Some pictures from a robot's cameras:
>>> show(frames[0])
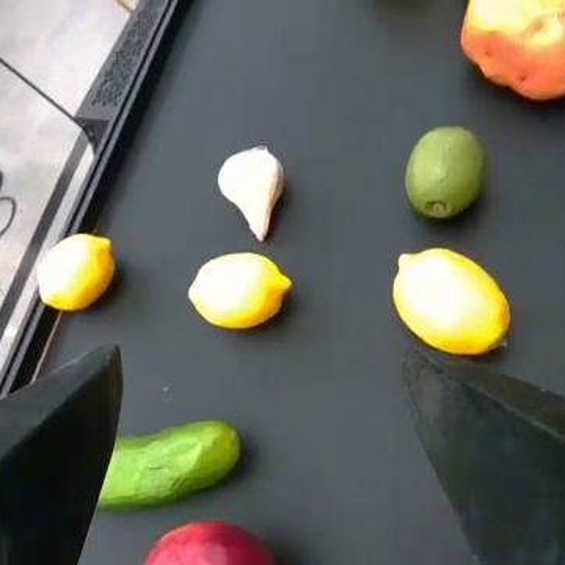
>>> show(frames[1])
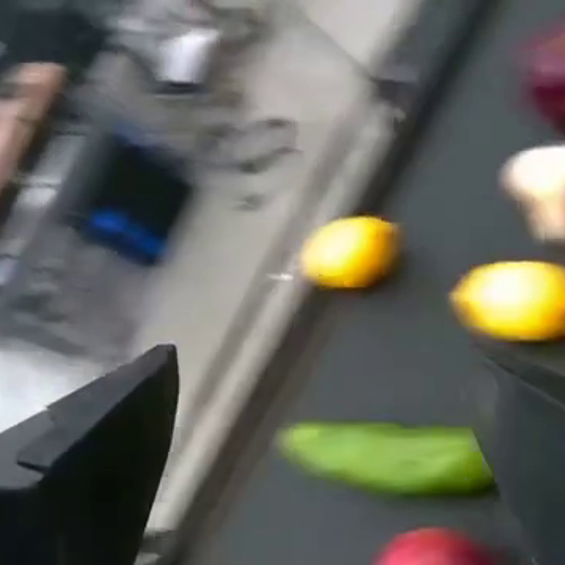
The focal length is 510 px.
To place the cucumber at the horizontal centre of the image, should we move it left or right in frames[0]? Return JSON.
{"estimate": "right"}

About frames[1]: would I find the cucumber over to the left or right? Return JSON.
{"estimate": "right"}

